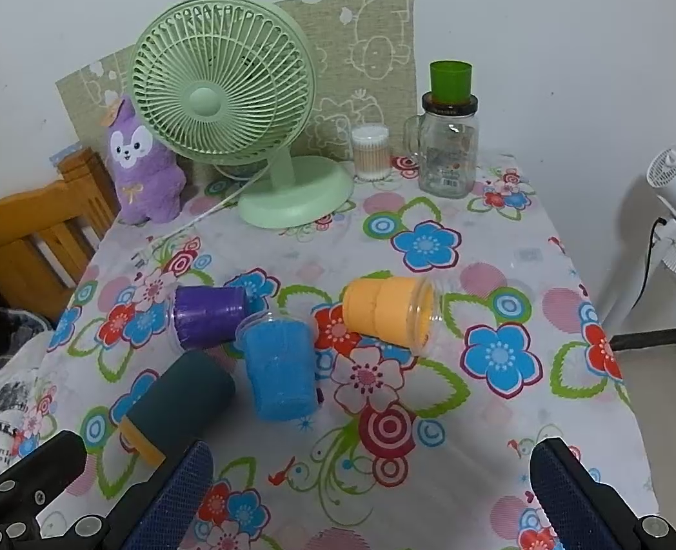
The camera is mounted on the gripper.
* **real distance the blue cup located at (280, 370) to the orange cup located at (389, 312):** 10.5 centimeters.
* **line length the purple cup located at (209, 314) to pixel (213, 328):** 1.6 centimeters.
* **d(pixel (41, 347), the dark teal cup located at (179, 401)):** 57.9 centimeters.
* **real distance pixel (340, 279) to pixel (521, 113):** 42.7 centimeters.
